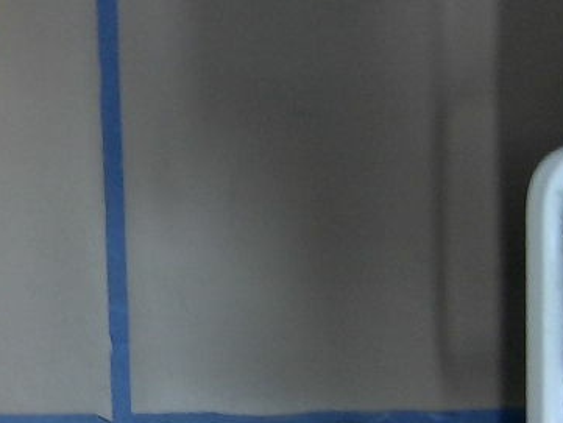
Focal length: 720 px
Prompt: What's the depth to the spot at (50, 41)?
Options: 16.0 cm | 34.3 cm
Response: 34.3 cm

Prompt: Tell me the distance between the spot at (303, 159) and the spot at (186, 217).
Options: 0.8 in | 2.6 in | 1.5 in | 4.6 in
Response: 2.6 in

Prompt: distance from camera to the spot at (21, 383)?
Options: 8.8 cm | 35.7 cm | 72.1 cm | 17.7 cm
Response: 35.7 cm

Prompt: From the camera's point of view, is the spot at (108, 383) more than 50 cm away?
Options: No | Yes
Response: No

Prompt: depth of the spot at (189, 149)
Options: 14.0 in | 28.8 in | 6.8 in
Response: 14.0 in

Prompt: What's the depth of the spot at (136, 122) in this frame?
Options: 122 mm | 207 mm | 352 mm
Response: 352 mm

